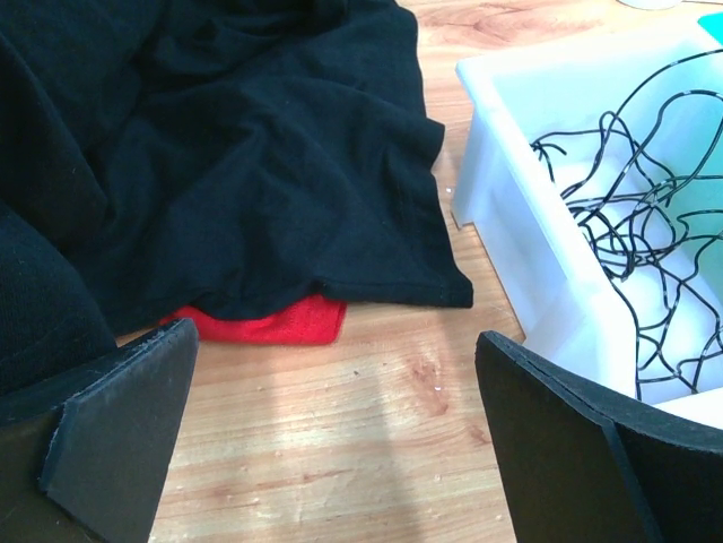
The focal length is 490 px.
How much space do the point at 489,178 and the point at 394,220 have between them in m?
0.06

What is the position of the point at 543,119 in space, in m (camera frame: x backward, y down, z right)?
(-0.255, -0.078, 0.093)

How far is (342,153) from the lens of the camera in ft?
0.89

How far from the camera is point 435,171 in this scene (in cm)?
29.0

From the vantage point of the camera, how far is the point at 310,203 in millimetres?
241

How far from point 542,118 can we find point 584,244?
10.9cm

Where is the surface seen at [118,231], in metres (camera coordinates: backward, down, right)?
(-0.236, -0.020, -0.121)

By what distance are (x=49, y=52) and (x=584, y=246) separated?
19.3 cm

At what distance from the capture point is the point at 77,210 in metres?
0.17

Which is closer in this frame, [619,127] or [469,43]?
[619,127]

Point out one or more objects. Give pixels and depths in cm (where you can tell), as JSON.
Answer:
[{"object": "thin black cables", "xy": [642, 214]}, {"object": "black shirt", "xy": [190, 170], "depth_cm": 25.5}, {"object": "white bin", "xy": [517, 226], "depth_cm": 21.5}]

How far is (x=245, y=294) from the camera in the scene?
8.90 inches

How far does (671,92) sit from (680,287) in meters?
0.10

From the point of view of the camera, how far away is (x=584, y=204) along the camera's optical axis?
0.27m

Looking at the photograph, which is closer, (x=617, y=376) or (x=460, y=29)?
(x=617, y=376)

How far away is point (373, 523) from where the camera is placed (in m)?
0.19

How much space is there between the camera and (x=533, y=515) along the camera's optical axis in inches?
4.20

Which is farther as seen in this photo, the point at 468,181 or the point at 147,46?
the point at 147,46
